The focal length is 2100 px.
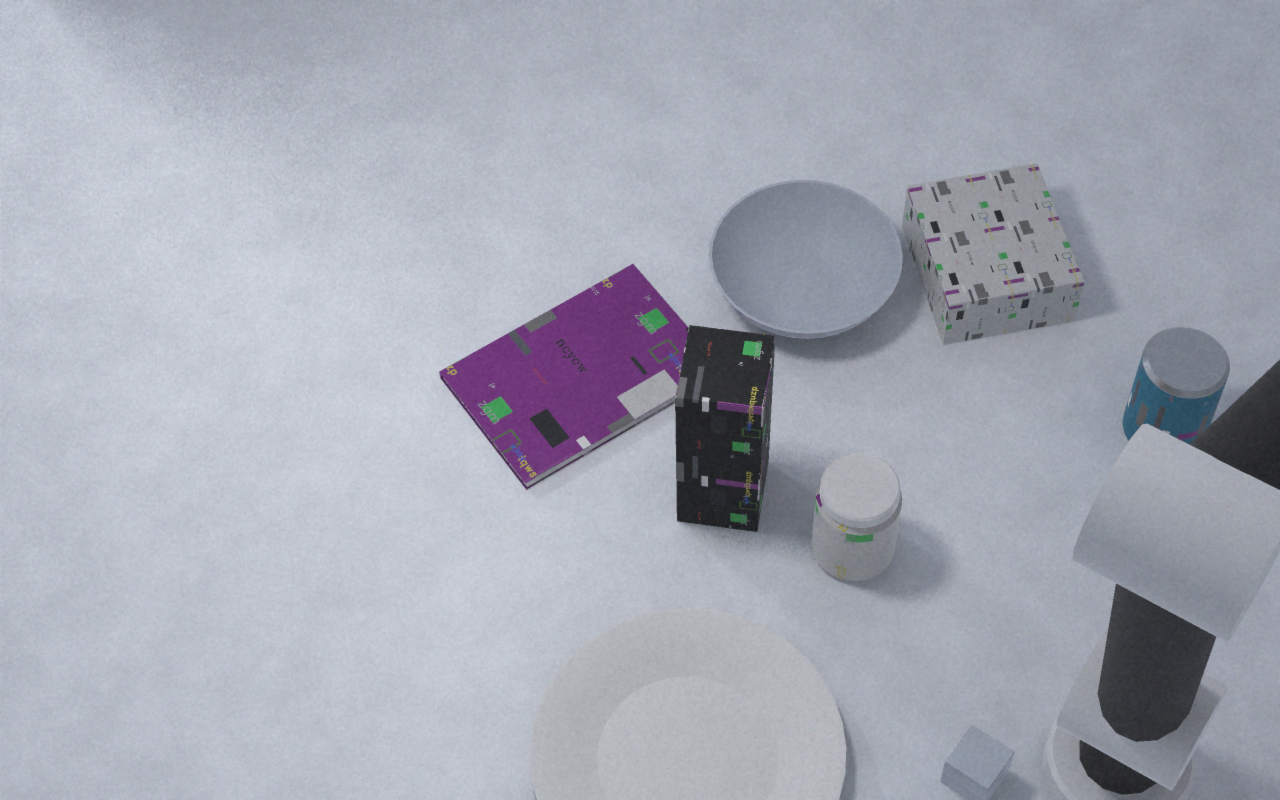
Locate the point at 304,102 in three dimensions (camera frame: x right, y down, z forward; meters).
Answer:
(-0.340, -0.302, 2.127)

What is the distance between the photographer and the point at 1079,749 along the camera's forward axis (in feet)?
5.507

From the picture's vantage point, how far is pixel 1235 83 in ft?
6.935

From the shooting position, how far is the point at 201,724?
5.731ft

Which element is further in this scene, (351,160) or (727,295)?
(351,160)

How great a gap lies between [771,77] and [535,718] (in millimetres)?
752

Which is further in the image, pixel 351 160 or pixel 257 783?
pixel 351 160

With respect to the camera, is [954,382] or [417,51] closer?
[954,382]

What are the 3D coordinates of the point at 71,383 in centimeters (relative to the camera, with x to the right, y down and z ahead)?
(-52.6, -1.5, 194.1)

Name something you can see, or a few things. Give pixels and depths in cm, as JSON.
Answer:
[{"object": "block", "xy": [977, 765], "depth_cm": 166.8}]

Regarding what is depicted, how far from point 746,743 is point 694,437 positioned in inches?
10.03

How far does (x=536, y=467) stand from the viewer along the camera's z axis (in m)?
1.866

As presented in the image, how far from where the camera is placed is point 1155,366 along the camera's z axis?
1.792m

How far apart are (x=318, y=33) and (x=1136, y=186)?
847 millimetres

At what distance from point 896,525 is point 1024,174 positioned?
410 mm

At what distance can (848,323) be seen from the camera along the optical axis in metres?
1.892

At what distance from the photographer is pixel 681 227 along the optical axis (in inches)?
79.81

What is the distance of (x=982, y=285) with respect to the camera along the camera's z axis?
1903 mm
